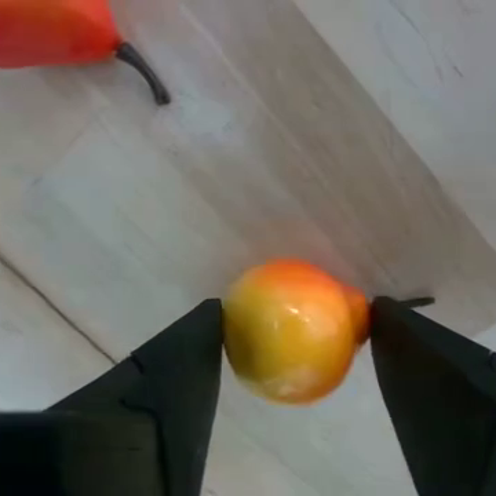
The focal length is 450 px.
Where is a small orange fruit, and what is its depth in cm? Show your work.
Location: (291, 331)
Opposite edges: (225, 296), (350, 365)
Apparent size = √((350 - 225)² + (365 - 296)²) = 143 px
True size ≈ 3.1 cm
Distance from the camera = focal length × true size / apparent size = 450 × 3.1 / 143 = 9.8 cm
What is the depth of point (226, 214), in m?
0.107
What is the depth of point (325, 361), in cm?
9.3
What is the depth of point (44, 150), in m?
0.105
